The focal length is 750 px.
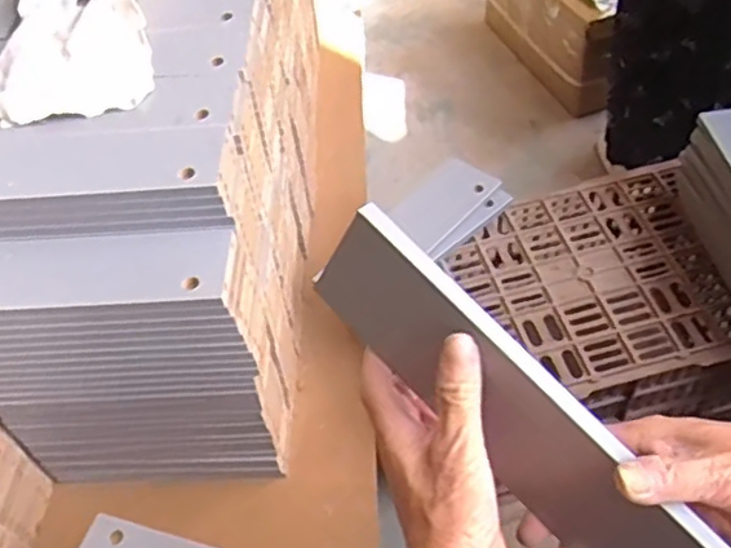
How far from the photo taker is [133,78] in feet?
2.42

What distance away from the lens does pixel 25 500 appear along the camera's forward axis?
81.9 centimetres

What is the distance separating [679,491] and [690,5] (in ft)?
2.36

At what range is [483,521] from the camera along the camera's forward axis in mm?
391

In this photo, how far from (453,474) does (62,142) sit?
496 mm

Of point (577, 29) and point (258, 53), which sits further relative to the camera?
point (577, 29)

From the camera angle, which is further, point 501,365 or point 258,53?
point 258,53

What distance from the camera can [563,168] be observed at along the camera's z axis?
1290mm

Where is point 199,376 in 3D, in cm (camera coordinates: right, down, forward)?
(-15.9, 9.8, 71.8)

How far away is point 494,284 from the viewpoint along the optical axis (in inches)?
34.80

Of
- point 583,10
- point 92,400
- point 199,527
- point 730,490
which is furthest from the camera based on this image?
point 583,10

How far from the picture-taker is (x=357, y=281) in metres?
0.45

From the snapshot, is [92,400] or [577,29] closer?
[92,400]

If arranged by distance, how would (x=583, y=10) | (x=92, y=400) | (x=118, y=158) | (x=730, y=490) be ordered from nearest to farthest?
(x=730, y=490), (x=118, y=158), (x=92, y=400), (x=583, y=10)

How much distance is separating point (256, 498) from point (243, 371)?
0.21 meters

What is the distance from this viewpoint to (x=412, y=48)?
4.855 ft

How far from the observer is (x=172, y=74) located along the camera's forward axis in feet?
2.44

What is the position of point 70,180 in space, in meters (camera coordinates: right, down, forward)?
(-0.263, -0.083, 0.668)

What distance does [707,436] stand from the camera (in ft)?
1.35

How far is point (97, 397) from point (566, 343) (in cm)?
49.7

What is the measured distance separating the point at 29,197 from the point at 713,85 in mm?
845

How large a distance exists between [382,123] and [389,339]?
97.2 cm

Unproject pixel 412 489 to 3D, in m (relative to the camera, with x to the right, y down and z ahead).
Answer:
(0.025, 0.116, 0.403)
